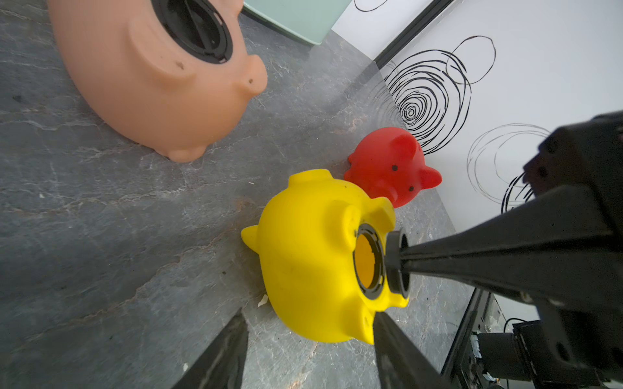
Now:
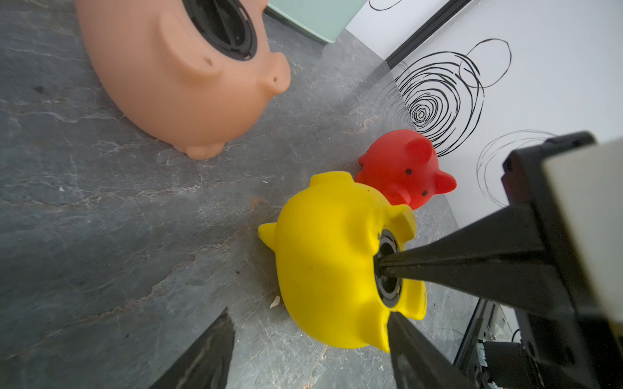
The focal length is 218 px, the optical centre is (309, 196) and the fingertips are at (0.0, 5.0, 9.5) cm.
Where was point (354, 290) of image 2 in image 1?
[335, 287]
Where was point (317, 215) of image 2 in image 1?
[295, 214]
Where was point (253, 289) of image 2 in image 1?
[240, 289]
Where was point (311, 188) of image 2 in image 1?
[290, 188]
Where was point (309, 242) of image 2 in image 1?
[291, 239]
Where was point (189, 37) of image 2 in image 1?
[160, 43]
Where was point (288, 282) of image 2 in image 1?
[272, 282]
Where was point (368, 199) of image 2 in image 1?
[344, 195]
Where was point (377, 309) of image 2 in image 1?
[358, 304]
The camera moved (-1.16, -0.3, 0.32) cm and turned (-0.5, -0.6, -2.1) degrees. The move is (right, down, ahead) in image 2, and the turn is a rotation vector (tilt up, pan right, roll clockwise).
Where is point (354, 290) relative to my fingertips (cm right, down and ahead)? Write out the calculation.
Match in image 1: (335, 287)
Lens distortion: small
With the camera's turn undone = (335, 287) rotated by (0.5, 0.6, 2.1) degrees = (334, 286)
Shift in x = 334 - 354 = -20 px
Pixels from centre = 334 - 309 = 25 px
Depth = (focal length · move right - pixels from centre · move ahead) / shift = (218 · (-1.16) - 25 · 0.32) / (-20) = (-252.88 - 8) / (-20) = -260.88 / (-20) = 13.0 cm
Right of the camera ≈ 2.7 cm
Down from the camera ≈ 5.3 cm
From the fingertips = (right, down, depth) - fingertips = (2.7, 5.3, 13.0) - (0.0, 5.0, 9.5) = (2.7, 0.3, 3.5) cm
Between the fingers? no
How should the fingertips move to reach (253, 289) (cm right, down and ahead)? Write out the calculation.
Match in image 1: (240, 289)
Lens distortion: small
With the camera's turn undone = (240, 289) rotated by (0.5, 0.6, 2.1) degrees = (239, 284)
Shift in x = 239 - 253 = -14 px
Pixels from centre = 239 - 309 = -70 px
Depth = (focal length · move right - pixels from centre · move ahead) / shift = (218 · (-1.16) - (-70) · 0.32) / (-14) = (-252.88 - (-22.4)) / (-14) = -230.48 / (-14) = 16.5 cm
Right of the camera ≈ -4.2 cm
Down from the camera ≈ 6.6 cm
From the fingertips = (right, down, depth) - fingertips = (-4.2, 6.6, 16.5) - (0.0, 5.0, 9.5) = (-4.2, 1.6, 7.0) cm
Between the fingers? no
